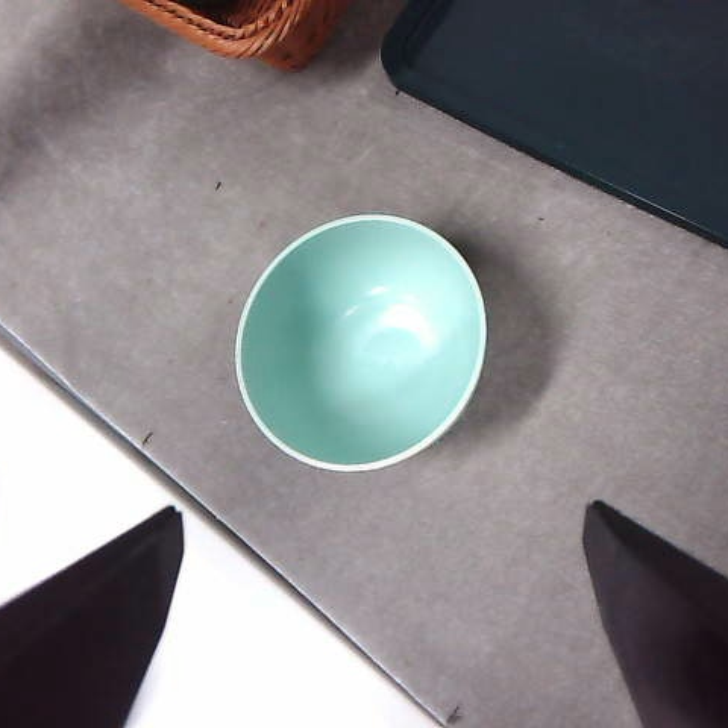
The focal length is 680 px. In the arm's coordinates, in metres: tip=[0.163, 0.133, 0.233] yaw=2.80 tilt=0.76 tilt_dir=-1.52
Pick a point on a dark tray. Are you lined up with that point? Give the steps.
Dark tray: at (645, 108)
Spot straight below the gripper: (538, 565)
Gap right in the image ≈ 0.068 m
Gap up in the image ≈ 0.221 m
Image right, in the arm's axes = (cos(yaw), sin(yaw)) = (cos(2.80), sin(2.80)) = (-0.942, 0.335)
Image up, in the arm's axes = (-sin(yaw), cos(yaw)) = (-0.335, -0.942)
Move = gap right × image right + gap up × image up = 0.068 × (-0.942, 0.335) + 0.221 × (-0.335, -0.942) = (-0.138, -0.185) m
Goal = tip + move = (0.163, 0.133) + (-0.138, -0.185) = (0.025, -0.052) m
Distance to move = √((-0.138)² + (-0.185)²) = 0.231 m
Lined up (within 0.02 m)? 0.231 ≥ 0.02, so no
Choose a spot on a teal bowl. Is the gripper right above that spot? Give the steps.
Teal bowl: at (361, 342)
Spot straight below the gripper: (538, 565)
Gap right in the image ≈ -0.085 m
Gap up in the image ≈ 0.114 m
Image right, in the arm's axes = (cos(yaw), sin(yaw)) = (cos(2.80), sin(2.80)) = (-0.942, 0.335)
Image up, in the arm's axes = (-sin(yaw), cos(yaw)) = (-0.335, -0.942)
Move = gap right × image right + gap up × image up = -0.085 × (-0.942, 0.335) + 0.114 × (-0.335, -0.942) = (0.042, -0.136) m
Goal = tip + move = (0.163, 0.133) + (0.042, -0.136) = (0.205, -0.003) m
Distance to move = √(0.042² + (-0.136)²) = 0.142 m
Lined up (within 0.02 m)? 0.142 ≥ 0.02, so no
